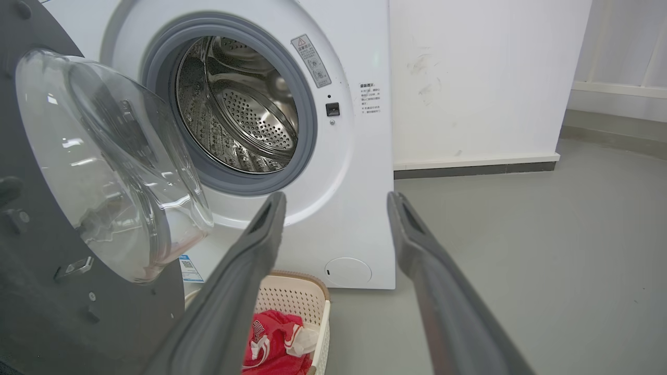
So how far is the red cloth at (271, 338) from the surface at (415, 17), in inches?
Around 39.3 in, point to point.

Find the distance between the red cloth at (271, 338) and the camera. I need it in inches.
I'd say 18.7 in.

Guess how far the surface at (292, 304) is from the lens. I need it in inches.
About 24.2 in.

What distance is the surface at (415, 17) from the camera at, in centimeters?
About 84.2 cm.

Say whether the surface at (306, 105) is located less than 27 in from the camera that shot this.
Yep

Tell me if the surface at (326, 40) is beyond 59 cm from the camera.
Nope

